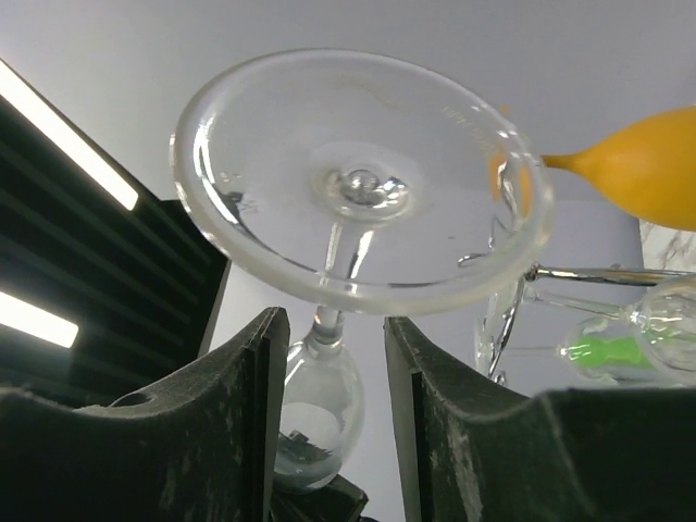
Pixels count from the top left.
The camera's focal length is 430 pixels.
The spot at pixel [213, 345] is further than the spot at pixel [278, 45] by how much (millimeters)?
306 millimetres
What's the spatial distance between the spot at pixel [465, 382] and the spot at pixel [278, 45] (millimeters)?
739 millimetres
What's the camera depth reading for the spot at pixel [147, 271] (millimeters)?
2434 millimetres
